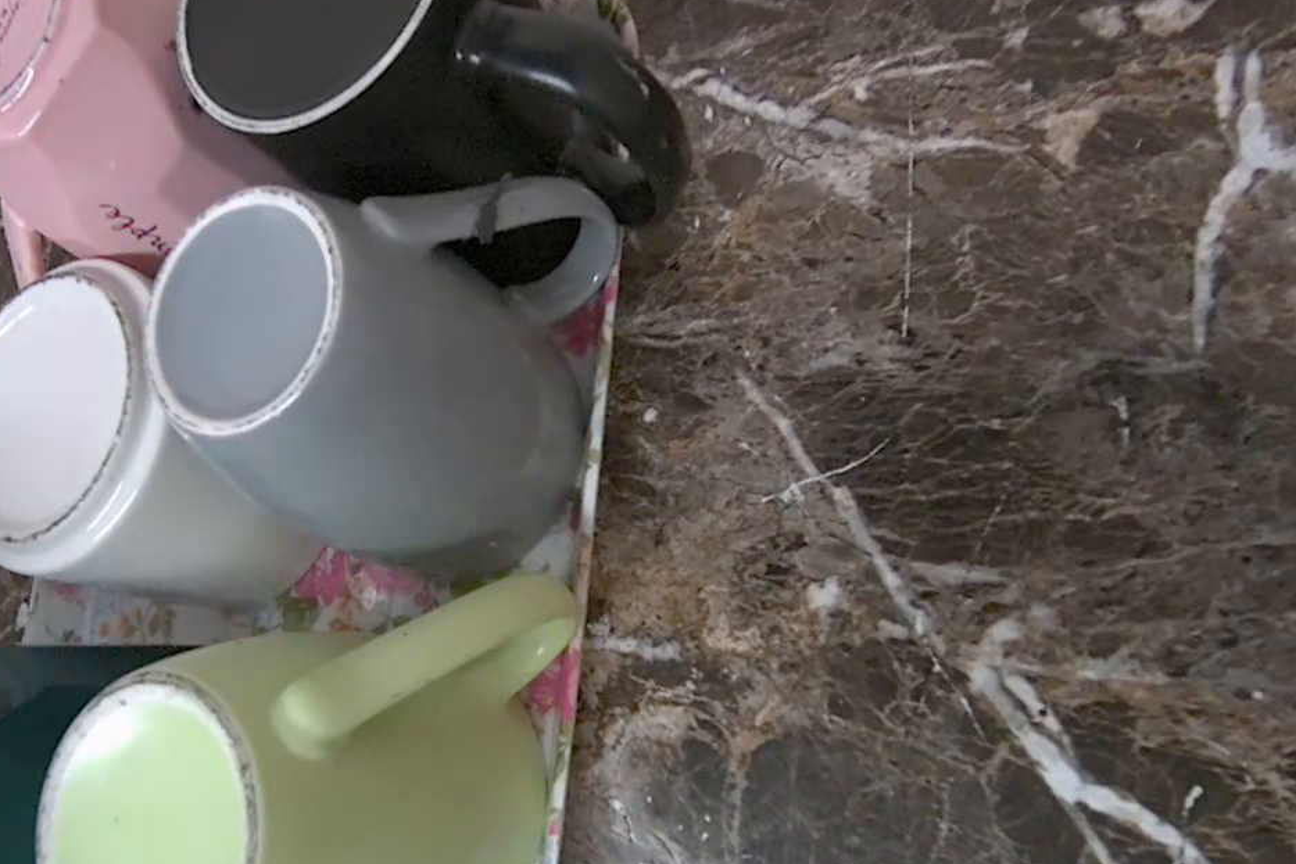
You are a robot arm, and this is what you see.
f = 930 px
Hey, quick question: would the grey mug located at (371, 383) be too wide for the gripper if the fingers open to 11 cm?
no
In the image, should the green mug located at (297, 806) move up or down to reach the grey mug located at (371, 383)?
up
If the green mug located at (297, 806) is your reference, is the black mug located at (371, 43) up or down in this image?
up
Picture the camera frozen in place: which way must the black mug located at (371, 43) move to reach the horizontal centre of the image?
right
